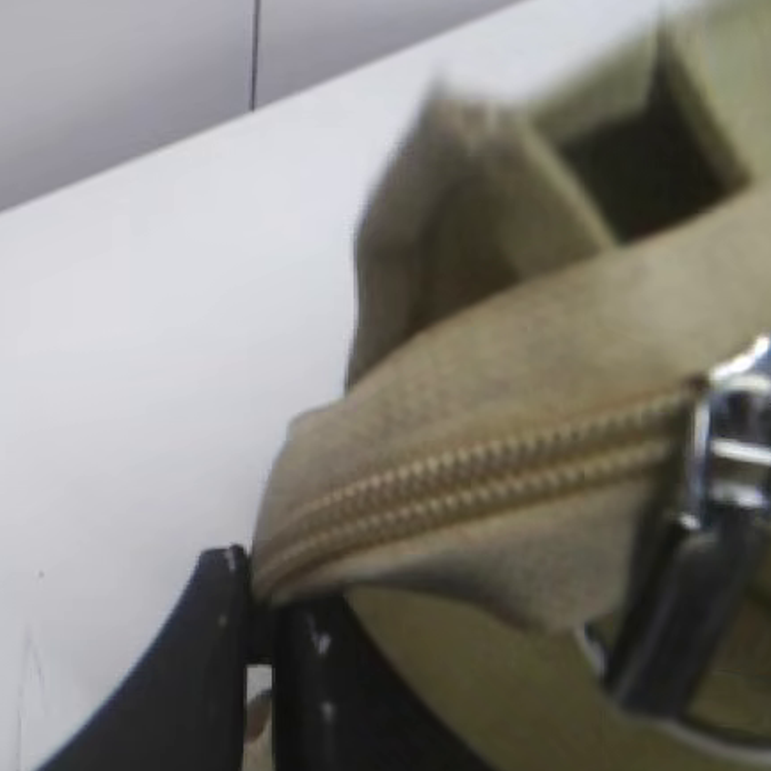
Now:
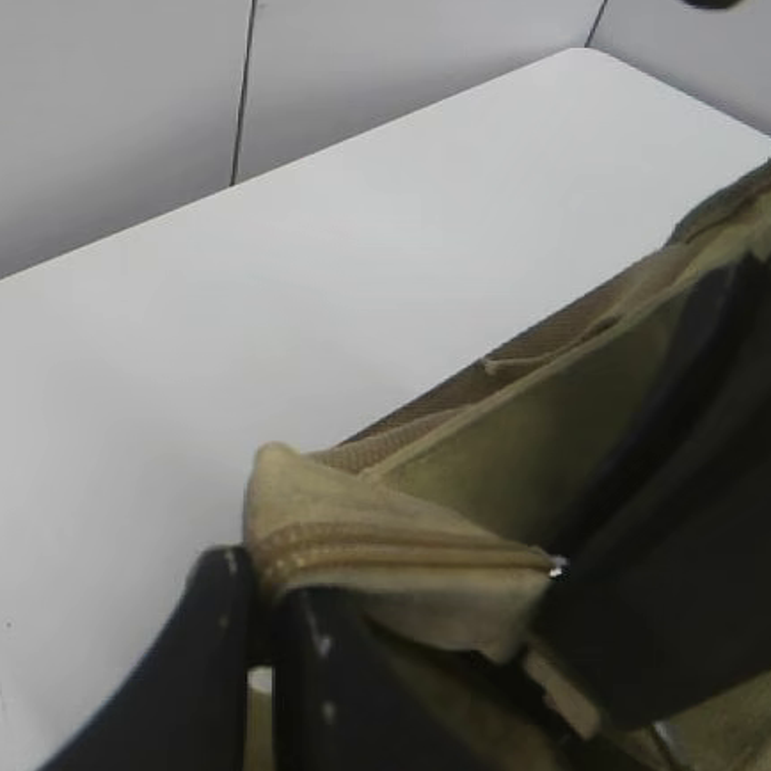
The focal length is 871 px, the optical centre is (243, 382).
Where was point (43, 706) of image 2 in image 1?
[108, 652]
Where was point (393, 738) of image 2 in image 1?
on the gripper
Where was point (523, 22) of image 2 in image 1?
out of view
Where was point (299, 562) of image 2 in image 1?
moved
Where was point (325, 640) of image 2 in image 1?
on the gripper
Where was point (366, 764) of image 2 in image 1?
on the gripper
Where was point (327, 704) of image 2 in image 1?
on the gripper
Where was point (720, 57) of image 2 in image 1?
out of view
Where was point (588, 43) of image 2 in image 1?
out of view
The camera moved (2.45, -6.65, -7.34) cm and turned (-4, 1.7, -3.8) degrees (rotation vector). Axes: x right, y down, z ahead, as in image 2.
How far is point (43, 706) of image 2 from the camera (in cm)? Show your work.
In image 1: (108, 652)
Lens distortion: small
Corrected for the turn = (108, 652) rotated by (4, -1.7, 3.8) degrees = (69, 578)
Shift in y = 578 - 706 = -128 px
Pixels from centre = 578 - 382 = 196 px
Depth = (focal length * move down - pixels from centre * move ahead) / shift = (871 * (-6.65) - 196 * (-7.34)) / (-128) = (-5792.15 - (-1438.64)) / (-128) = -4353.51 / (-128) = 34.0 cm
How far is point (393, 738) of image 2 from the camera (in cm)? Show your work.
In image 1: it moves with the camera, so can't triangulate
Depth ≈ 7.5 cm
